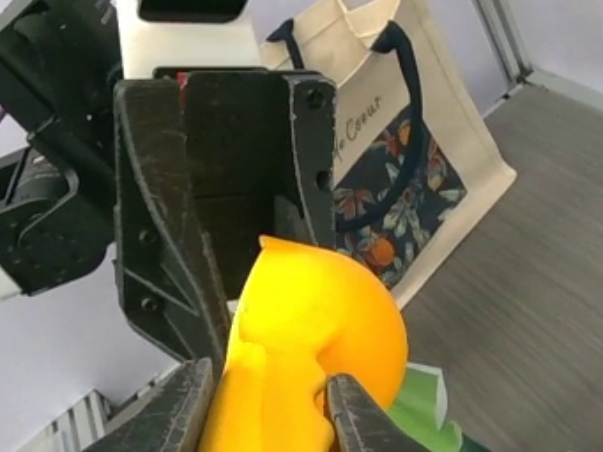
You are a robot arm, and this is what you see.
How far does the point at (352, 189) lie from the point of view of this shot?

27 inches.

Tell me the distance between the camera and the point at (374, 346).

7 inches.

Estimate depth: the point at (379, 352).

7 inches.

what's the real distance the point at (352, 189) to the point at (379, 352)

21 inches.

